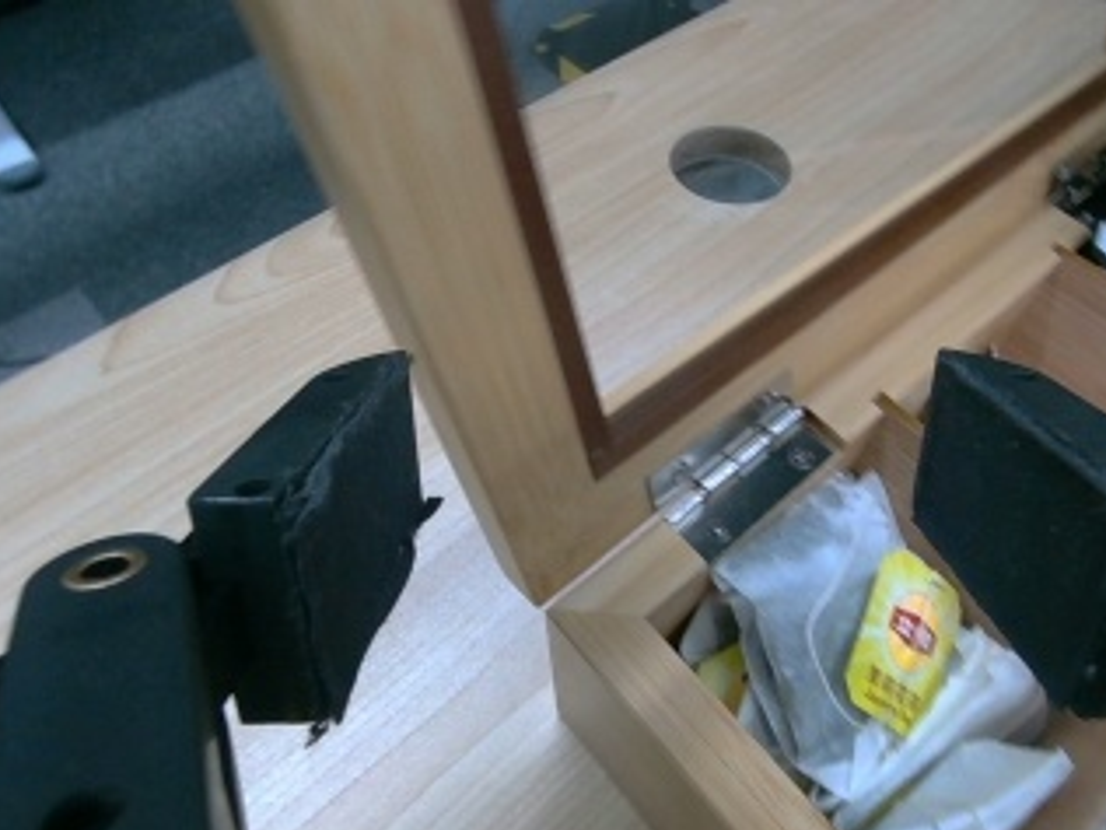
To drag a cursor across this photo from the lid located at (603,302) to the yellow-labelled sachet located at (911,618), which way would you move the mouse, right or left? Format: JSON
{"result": "right"}
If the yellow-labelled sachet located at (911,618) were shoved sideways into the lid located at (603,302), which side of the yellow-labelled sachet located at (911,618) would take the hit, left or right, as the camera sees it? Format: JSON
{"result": "left"}
